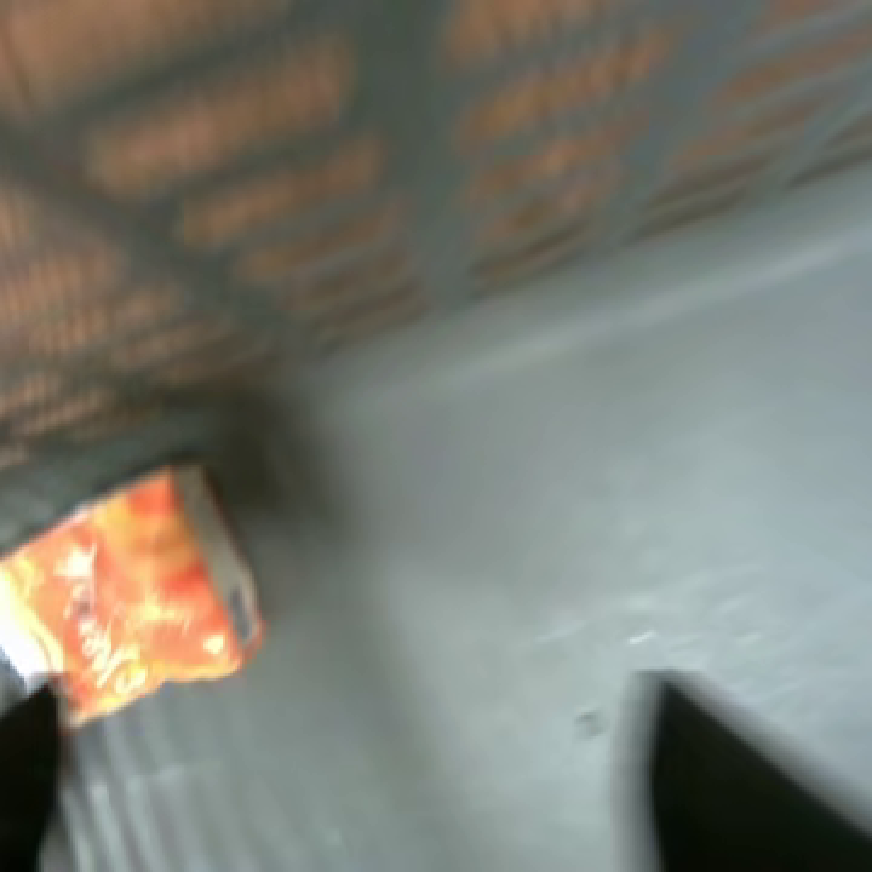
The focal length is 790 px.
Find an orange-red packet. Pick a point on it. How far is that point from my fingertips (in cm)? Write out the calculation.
Where the fingertips would meet: at (334, 716), depth ≈ 9.5 cm
Orange-red packet: at (110, 609), depth ≈ 19.6 cm
Forward = object depth - fingertip depth = 19.6 - 9.5 = 10.1 cm
Right of the fingertips ≈ -5.7 cm
Down from the fingertips ≈ 0.9 cm
Total distance = √(forward² + right² + down²) = √(10.1² + (-5.7)² + 0.9²) = 11.6 cm
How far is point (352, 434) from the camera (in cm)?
21.7
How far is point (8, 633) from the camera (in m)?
0.202
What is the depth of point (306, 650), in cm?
22.3
